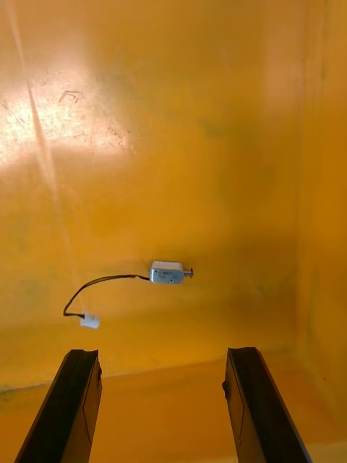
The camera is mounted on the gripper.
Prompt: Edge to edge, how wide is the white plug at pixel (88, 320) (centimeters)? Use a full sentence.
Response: In reality, the white plug at pixel (88, 320) is 1.3 cm wide.

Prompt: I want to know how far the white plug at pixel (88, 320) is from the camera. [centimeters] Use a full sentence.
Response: Looking through the camera, the white plug at pixel (88, 320) is about 19.9 cm away.

